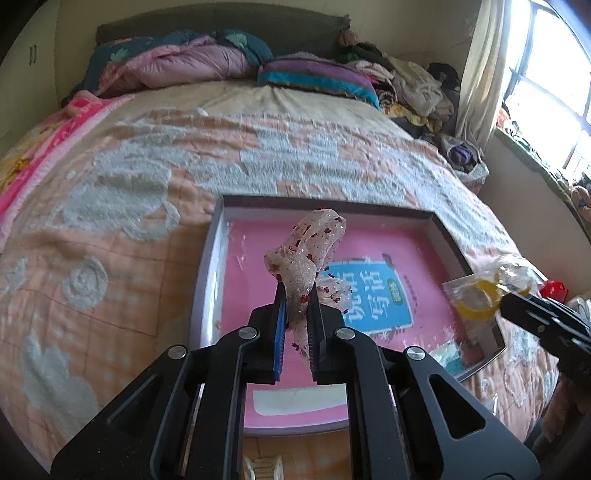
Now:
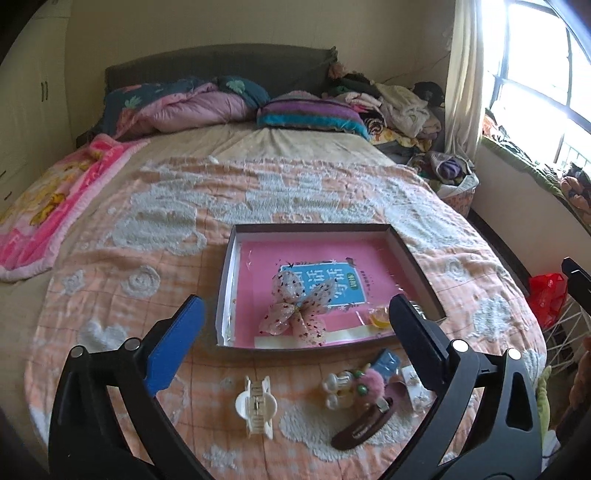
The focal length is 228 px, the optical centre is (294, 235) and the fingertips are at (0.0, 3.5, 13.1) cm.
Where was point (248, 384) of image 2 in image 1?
[250, 475]
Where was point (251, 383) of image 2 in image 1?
[254, 471]
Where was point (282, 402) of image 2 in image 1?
out of view
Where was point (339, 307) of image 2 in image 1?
[380, 334]
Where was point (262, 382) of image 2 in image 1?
[272, 469]
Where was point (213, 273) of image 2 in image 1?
[184, 272]
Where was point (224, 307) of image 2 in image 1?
[201, 335]
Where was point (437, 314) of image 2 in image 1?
[494, 344]
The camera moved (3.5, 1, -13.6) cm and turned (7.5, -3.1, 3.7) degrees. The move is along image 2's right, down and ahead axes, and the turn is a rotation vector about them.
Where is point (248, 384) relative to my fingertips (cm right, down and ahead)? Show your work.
In image 1: (250, 475)
Lens distortion: too large to triangulate
Depth by eye ≈ 19.2 cm
Right of the camera ≈ -4.8 cm
Down from the camera ≈ 15.3 cm
From the fingertips = (right, down, depth) - fingertips = (-4.8, 15.3, 19.2) - (0.0, 3.5, 13.1) = (-4.8, 11.8, 6.1) cm
Between the fingers? no
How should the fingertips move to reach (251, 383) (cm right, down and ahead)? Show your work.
In image 1: (254, 471)
Lens distortion: too large to triangulate
Depth by eye ≈ 19.9 cm
Right of the camera ≈ -4.6 cm
Down from the camera ≈ 15.6 cm
From the fingertips = (right, down, depth) - fingertips = (-4.6, 15.6, 19.9) - (0.0, 3.5, 13.1) = (-4.6, 12.1, 6.8) cm
Between the fingers? no
